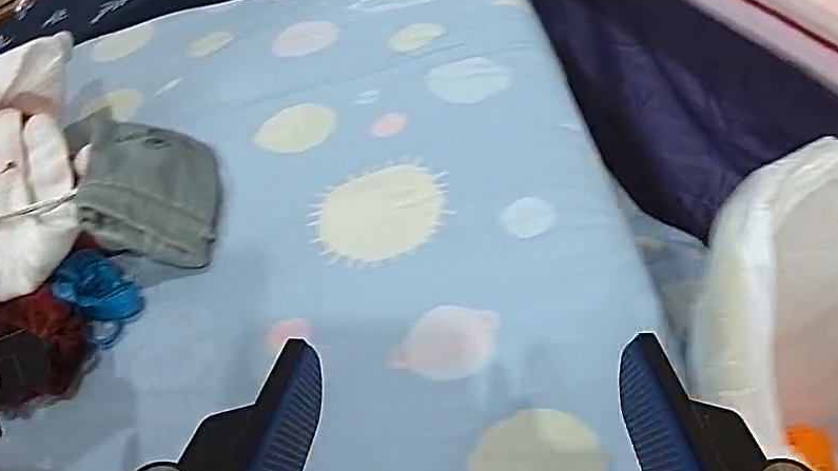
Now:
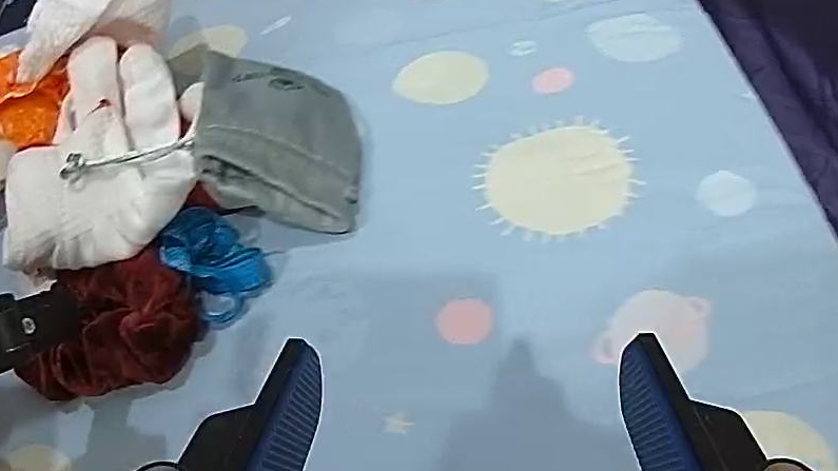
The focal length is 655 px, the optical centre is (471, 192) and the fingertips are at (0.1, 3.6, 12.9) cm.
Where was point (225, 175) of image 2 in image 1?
[101, 222]
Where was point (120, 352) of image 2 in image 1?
[23, 370]
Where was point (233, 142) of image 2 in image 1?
[106, 195]
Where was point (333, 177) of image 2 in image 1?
[191, 221]
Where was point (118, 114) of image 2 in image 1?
[22, 174]
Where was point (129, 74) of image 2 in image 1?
[31, 139]
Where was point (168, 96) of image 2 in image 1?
[62, 157]
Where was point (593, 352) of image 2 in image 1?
[390, 360]
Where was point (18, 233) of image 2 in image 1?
out of view
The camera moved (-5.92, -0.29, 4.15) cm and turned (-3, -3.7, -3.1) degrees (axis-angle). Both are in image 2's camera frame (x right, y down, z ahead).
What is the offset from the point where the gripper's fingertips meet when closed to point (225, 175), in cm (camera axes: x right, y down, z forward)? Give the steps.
Same point in image 1: (101, 222)
Lens distortion: too large to triangulate
Depth by eye: about 23.3 cm
Right of the camera: about -9.2 cm
Down from the camera: about -0.7 cm
From the fingertips = (right, down, depth) - fingertips = (-9.2, -0.7, 23.3) - (0.1, 3.6, 12.9) = (-9.3, -4.3, 10.4) cm
Between the fingers? no
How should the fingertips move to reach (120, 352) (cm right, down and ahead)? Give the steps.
Same point in image 1: (23, 370)
Lens distortion: too large to triangulate
Depth by eye: about 20.5 cm
Right of the camera: about -12.5 cm
Down from the camera: about 5.7 cm
From the fingertips = (right, down, depth) - fingertips = (-12.5, 5.7, 20.5) - (0.1, 3.6, 12.9) = (-12.6, 2.1, 7.6) cm
Between the fingers? no
